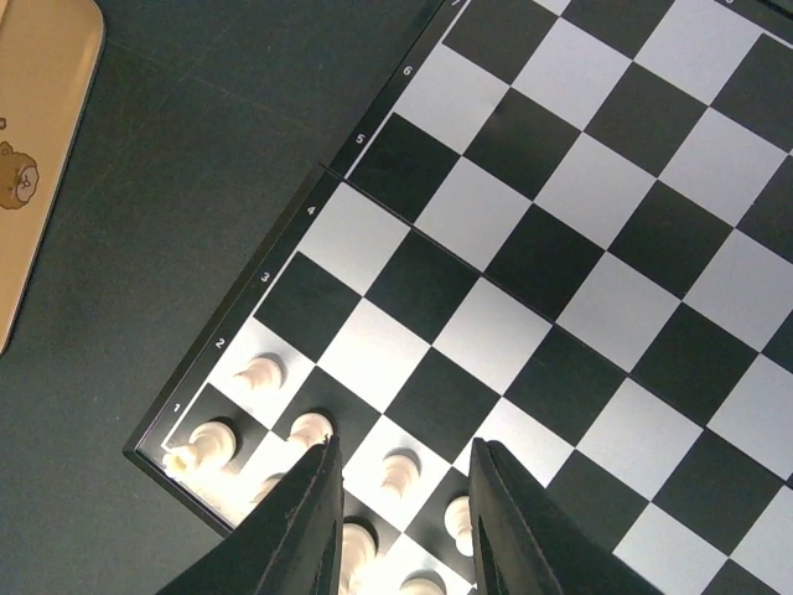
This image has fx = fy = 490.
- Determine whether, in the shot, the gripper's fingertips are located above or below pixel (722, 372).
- The gripper's fingertips appear below pixel (722, 372) in the shot.
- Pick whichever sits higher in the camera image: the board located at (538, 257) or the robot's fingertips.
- The board located at (538, 257) is higher in the camera image.
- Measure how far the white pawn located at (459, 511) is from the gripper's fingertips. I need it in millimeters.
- It's 89 millimeters.
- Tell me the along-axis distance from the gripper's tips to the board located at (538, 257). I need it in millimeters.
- Roughly 95 millimeters.
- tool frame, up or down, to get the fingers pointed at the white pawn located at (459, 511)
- For pointing at the white pawn located at (459, 511), the required vertical shift in the gripper's own frame is down.
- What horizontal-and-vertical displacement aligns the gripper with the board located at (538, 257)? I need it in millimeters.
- Approximately 49 millimeters to the right and 8 millimeters up.
